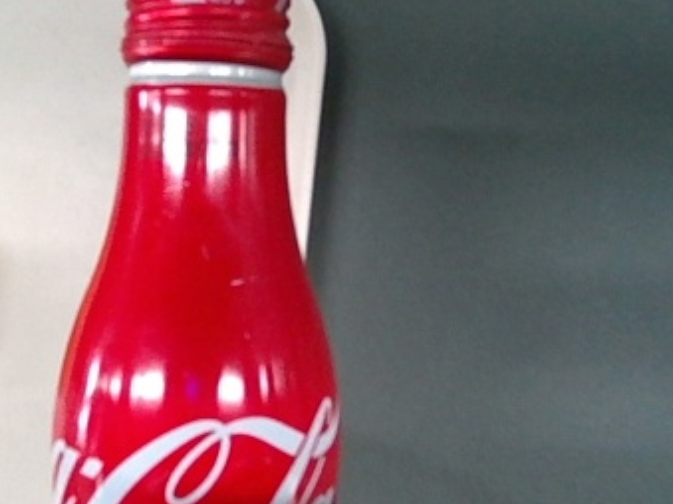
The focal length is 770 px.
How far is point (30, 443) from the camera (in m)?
0.284
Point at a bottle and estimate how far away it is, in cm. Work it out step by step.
Location: (197, 413)
Edge pixels: (68, 353), (328, 353)
Size in the image = 328 − 68 = 260 px
Real size ≈ 4.1 cm
Depth = focal length × real size / size in the image = 770 × 4.1 / 260 = 12.1 cm
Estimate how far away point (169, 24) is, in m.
0.112
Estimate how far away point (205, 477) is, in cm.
11.2
